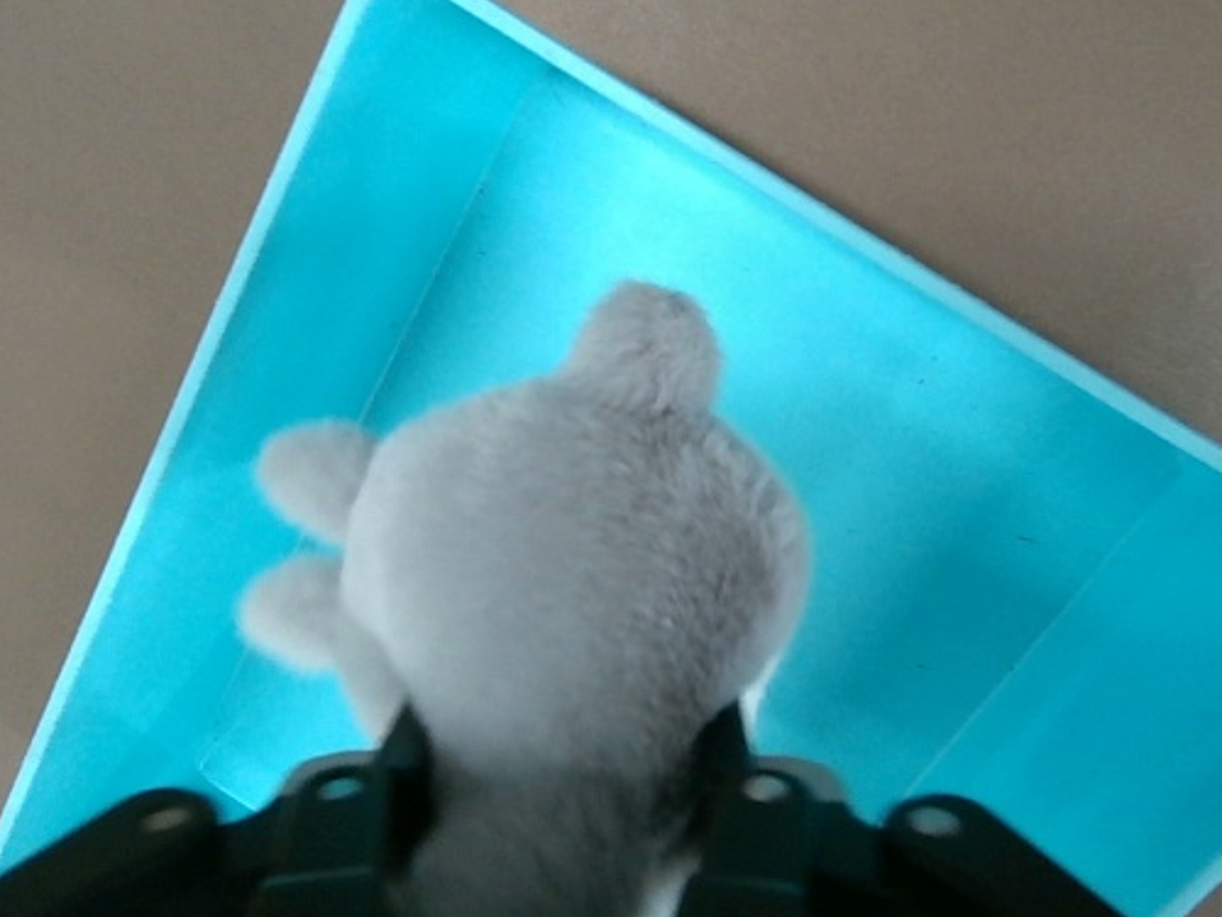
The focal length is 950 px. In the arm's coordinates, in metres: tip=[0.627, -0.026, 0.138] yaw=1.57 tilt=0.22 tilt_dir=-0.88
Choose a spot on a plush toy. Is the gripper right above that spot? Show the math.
Plush toy: pixel (570, 568)
Where the gripper would land: (677, 486)
Offset right in the image ≈ 0.006 m (as if seen from straight overhead; perspective puts the point's pixel left of the landing spot)
Offset up in the image ≈ 0.043 m (as if seen from straight overhead; perspective puts the point's pixel below the landing spot)
Image right, in the arm's axes = (cos(yaw), sin(yaw)) = (cos(1.57), sin(1.57)) = (0.001, 1.000)
Image up, in the arm's axes = (-sin(yaw), cos(yaw)) = (-1.000, 0.001)
Move = offset right × image right + offset up × image up = 0.006 × (0.001, 1.000) + 0.043 × (-1.000, 0.001) = (-0.043, 0.006) m
Goal = tip + move = (0.627, -0.026) + (-0.043, 0.006) = (0.584, -0.020) m
Distance to move = √((-0.043)² + 0.006²) = 0.043 m
Lined up (within 0.02 m)? 0.043 ≥ 0.02, so no
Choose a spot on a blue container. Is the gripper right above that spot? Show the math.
Blue container: pixel (1081, 624)
Where the gripper would land: (677, 486)
Offset right in the image ≈ 0.121 m
Offset up in the image ≈ -0.036 m
Image right, in the arm's axes = (cos(yaw), sin(yaw)) = (cos(1.57), sin(1.57)) = (0.001, 1.000)
Image up, in the arm's axes = (-sin(yaw), cos(yaw)) = (-1.000, 0.001)
Move = offset right × image right + offset up × image up = 0.121 × (0.001, 1.000) + (-0.036) × (-1.000, 0.001) = (0.036, 0.121) m
Goal = tip + move = (0.627, -0.026) + (0.036, 0.121) = (0.663, 0.095) m
Distance to move = √(0.036² + 0.121²) = 0.126 m
Lined up (within 0.02 m)? 0.126 ≥ 0.02, so no
